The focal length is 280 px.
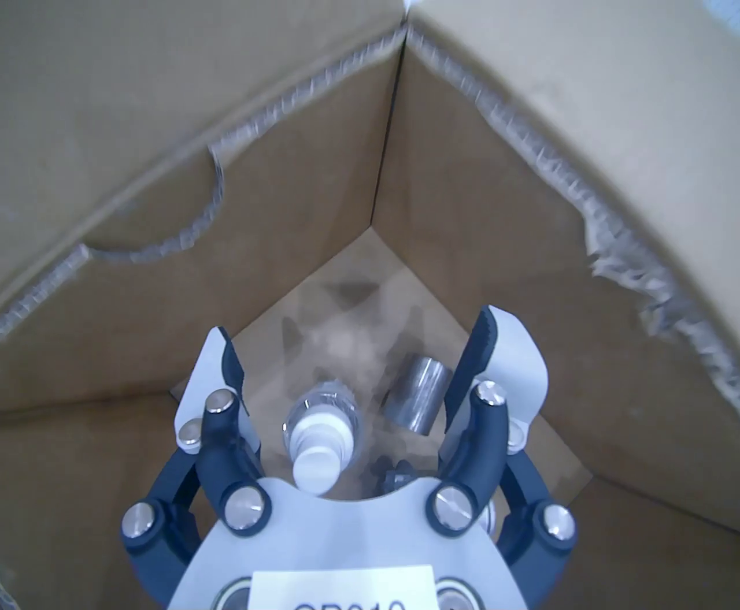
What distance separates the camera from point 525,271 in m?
0.134

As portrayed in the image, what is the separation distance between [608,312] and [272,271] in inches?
7.00

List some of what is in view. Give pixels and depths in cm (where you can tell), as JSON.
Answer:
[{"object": "short metal cylinder", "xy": [417, 393], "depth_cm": 19.6}, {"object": "white cap", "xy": [317, 429]}]

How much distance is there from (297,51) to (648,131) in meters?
0.127

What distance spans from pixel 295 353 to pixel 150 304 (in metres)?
0.115

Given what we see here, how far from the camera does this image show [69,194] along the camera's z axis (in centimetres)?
7.4

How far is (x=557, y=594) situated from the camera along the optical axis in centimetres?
17.8

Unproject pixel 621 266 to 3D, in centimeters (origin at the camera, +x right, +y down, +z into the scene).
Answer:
(9.0, -1.4, 9.5)

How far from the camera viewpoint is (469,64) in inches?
3.76

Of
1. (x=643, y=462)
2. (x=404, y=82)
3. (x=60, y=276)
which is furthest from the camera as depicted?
(x=643, y=462)

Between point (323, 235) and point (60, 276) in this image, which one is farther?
point (323, 235)

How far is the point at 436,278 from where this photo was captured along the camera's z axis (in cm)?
21.6

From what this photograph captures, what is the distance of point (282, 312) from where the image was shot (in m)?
0.230

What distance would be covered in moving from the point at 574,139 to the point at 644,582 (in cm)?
24.3

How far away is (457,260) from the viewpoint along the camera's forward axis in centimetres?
17.5

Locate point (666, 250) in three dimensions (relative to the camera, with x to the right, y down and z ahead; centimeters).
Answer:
(9.9, -1.8, 8.6)

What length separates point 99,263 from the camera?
9.0cm

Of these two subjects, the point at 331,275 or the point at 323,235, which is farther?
the point at 331,275
